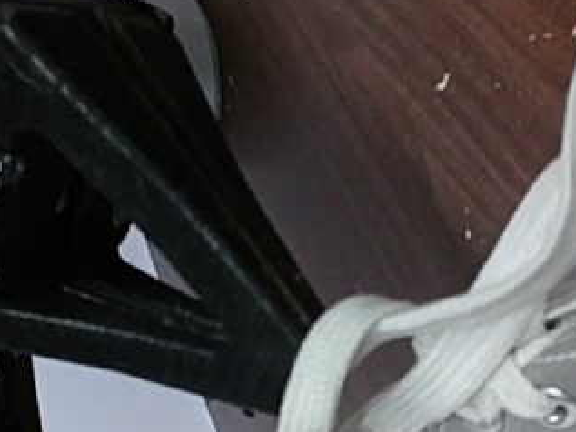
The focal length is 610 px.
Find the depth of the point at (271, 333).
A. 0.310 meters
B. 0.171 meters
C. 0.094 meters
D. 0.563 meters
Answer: C. 0.094 meters
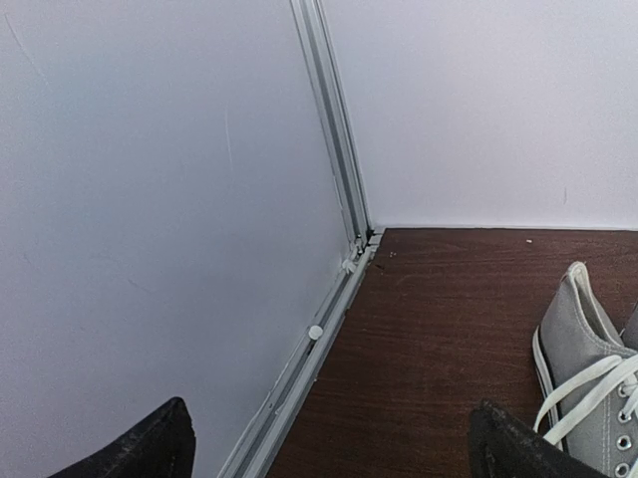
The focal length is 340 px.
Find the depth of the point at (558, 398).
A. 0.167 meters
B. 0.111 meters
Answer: A. 0.167 meters
